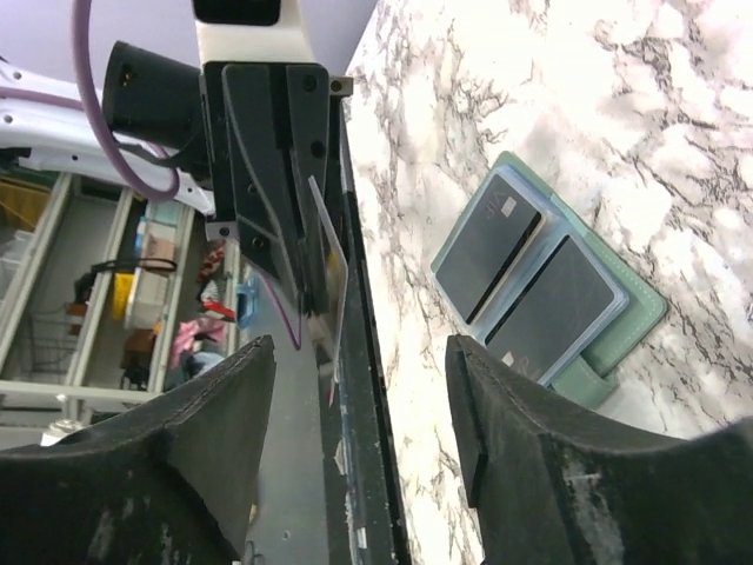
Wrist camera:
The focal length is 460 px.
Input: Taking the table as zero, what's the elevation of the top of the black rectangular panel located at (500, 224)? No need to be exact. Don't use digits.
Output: eighteen millimetres
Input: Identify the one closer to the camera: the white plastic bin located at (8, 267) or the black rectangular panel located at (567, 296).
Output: the black rectangular panel
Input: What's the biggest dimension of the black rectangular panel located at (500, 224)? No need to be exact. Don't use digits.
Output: eighty-four millimetres
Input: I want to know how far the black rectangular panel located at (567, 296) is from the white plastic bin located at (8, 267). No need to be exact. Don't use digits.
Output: two thousand six hundred thirty-two millimetres
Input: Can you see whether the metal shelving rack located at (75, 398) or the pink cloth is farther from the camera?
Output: the pink cloth
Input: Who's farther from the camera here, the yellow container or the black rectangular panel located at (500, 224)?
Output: the yellow container
